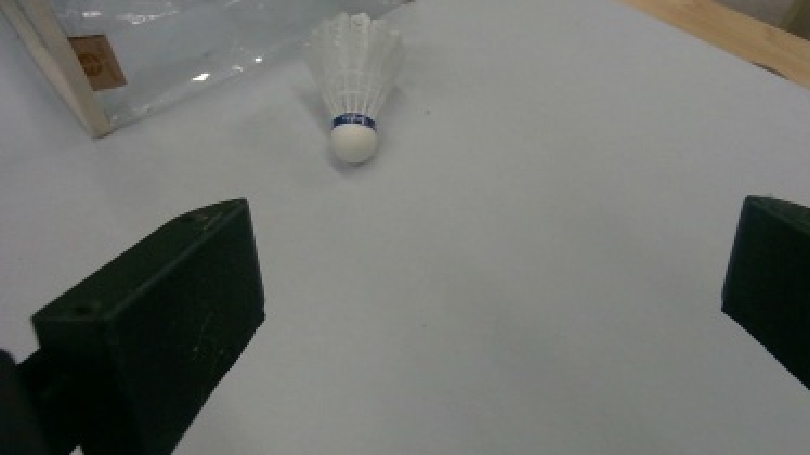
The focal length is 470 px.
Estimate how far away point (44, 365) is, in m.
0.055
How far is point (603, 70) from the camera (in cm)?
33.3
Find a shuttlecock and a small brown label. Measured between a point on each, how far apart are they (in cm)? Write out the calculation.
Shuttlecock: pixel (358, 74), depth: about 26.9 cm
Small brown label: pixel (94, 66), depth: about 26.7 cm
Difference across the image: about 15.1 cm
Depth difference = 26.9 - 26.7 = 0.2 cm
Total distance = sqrt(difference across the image^2 + depth difference^2) = sqrt(15.1^2 + 0.2^2) = 15.1 cm
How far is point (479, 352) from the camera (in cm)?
21.3
